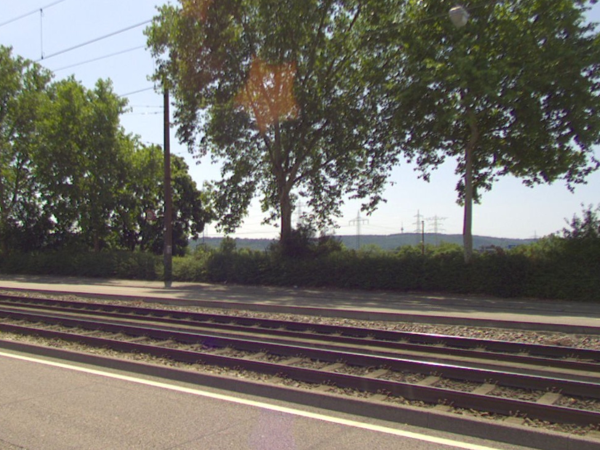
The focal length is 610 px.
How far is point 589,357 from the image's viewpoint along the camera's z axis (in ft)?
33.2

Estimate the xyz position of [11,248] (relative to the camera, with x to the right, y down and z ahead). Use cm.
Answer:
(-2087, 163, 4186)

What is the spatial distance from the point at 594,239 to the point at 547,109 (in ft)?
16.2

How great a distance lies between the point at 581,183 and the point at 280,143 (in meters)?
13.6

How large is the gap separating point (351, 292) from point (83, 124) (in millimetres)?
19397

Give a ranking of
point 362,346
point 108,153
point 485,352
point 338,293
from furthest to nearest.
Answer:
point 108,153 → point 338,293 → point 485,352 → point 362,346

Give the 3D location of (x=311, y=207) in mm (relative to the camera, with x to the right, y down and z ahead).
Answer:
(539, -943, 33922)

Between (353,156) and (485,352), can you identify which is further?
(353,156)

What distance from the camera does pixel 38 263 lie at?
3902 centimetres

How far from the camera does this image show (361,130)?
3189cm

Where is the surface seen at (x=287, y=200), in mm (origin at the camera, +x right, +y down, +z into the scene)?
(-706, -1173, 31619)

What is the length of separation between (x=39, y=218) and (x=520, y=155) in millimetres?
32632

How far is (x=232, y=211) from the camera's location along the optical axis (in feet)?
109

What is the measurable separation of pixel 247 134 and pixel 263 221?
269 inches

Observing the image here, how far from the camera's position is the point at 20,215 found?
42857 millimetres

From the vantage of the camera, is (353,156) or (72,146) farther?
(72,146)

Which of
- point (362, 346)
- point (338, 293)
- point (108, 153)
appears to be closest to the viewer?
point (362, 346)

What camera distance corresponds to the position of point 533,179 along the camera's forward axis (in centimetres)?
3051

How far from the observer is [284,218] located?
31473 mm

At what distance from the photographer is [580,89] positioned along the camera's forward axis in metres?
23.2

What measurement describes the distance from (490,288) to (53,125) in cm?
2860

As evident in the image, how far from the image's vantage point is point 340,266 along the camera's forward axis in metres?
28.5

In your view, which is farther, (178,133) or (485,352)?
(178,133)
